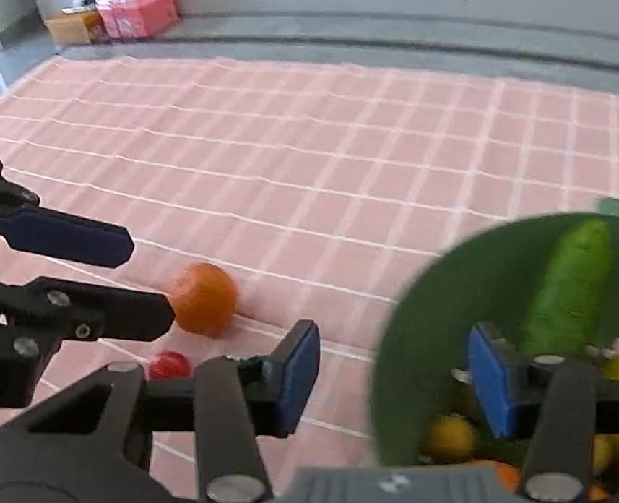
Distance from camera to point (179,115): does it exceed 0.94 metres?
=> no
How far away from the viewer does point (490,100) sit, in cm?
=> 48.0 centimetres
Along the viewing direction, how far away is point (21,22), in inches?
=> 93.8 inches
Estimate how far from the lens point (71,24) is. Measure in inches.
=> 78.5 inches
